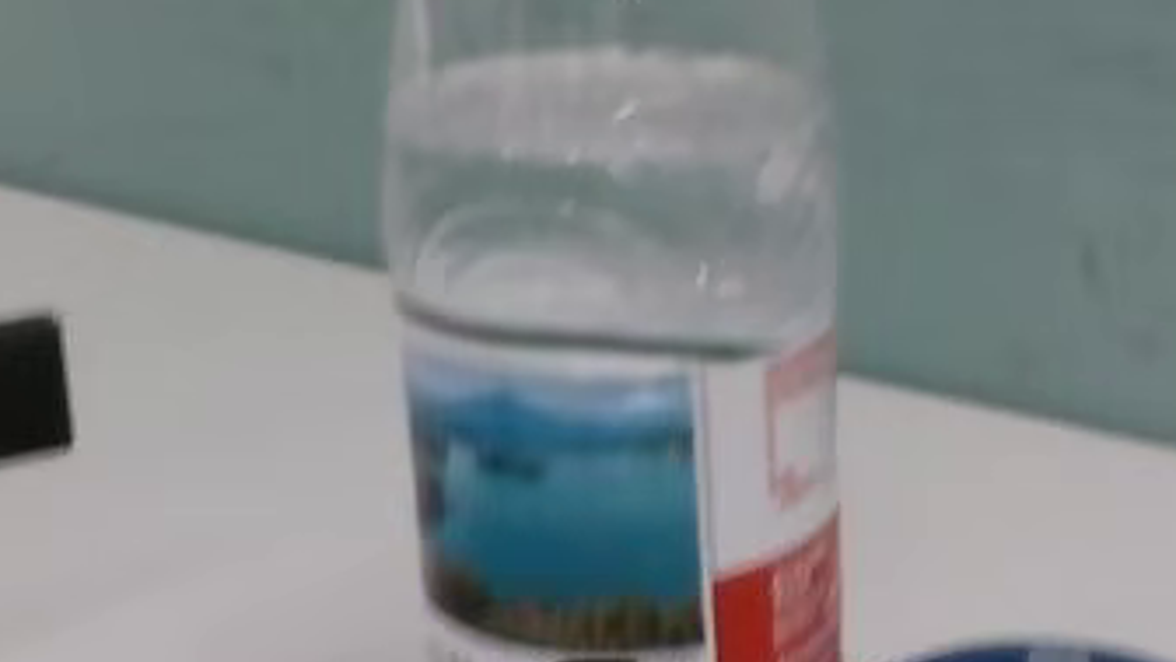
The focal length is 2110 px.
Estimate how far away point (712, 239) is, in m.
0.27
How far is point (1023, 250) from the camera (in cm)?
57.8
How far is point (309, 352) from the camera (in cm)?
67.3
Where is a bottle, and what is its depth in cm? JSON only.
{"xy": [607, 306], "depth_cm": 27.0}
